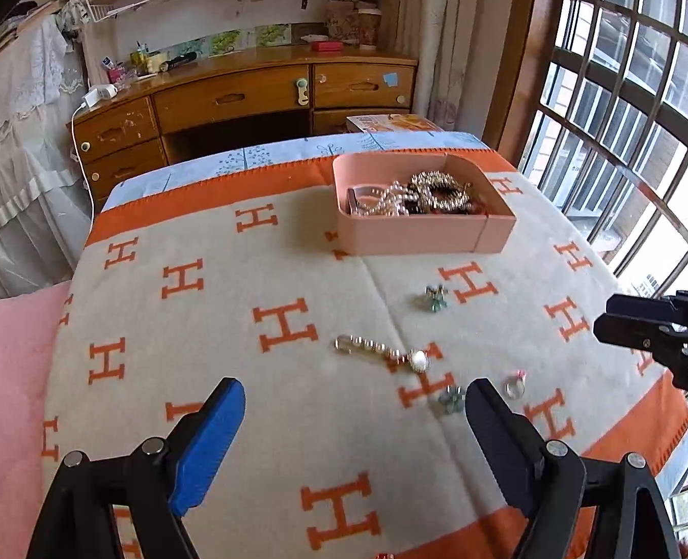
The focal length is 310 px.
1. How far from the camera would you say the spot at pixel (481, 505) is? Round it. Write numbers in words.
Six inches
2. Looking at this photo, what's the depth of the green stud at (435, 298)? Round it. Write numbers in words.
Ten inches
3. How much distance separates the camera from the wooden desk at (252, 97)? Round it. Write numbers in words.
Thirty-two inches
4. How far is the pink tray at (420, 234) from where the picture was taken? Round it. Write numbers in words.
Eleven inches
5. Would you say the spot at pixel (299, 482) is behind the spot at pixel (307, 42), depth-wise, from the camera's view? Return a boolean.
False
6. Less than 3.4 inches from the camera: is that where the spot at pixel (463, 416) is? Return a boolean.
False
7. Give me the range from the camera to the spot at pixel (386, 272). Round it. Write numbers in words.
Eleven inches
